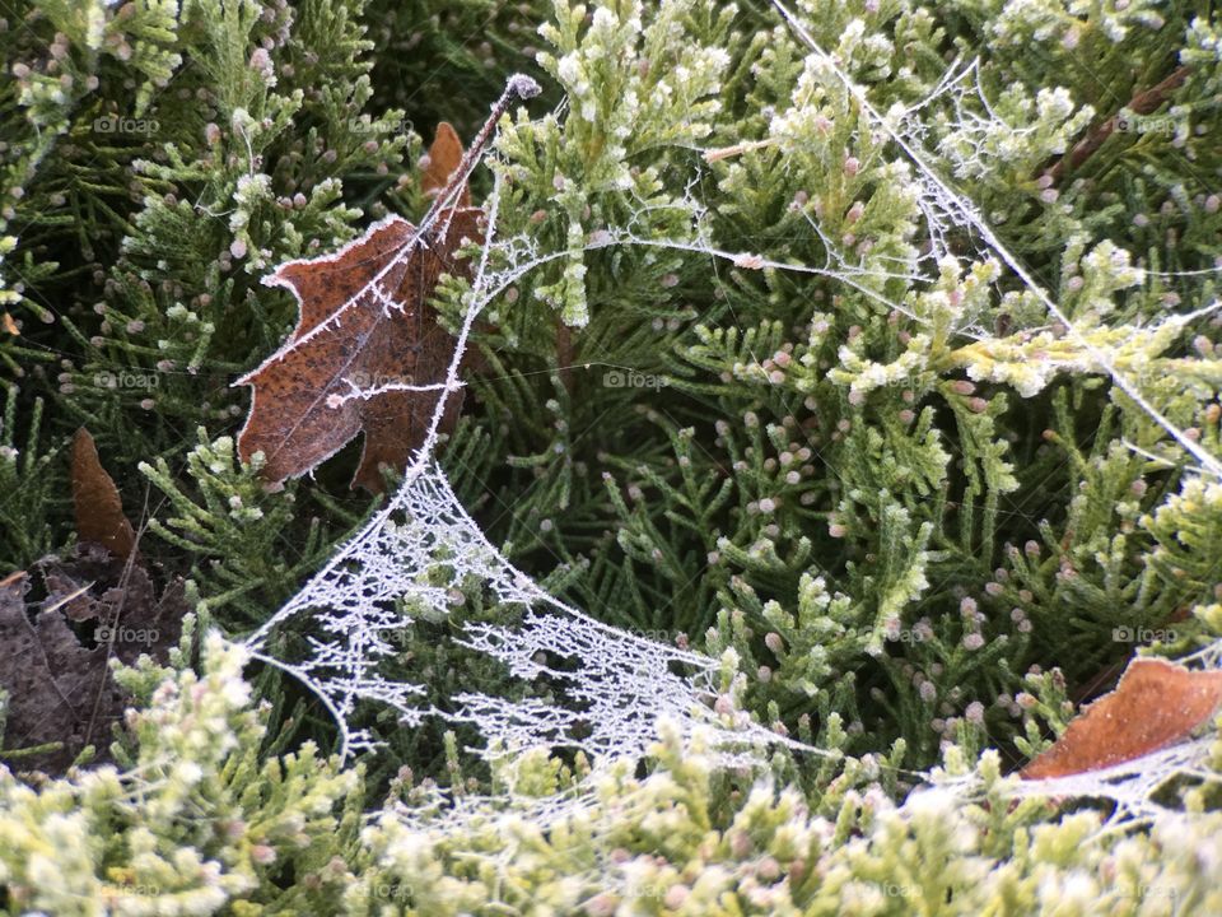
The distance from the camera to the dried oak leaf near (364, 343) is 266 mm.
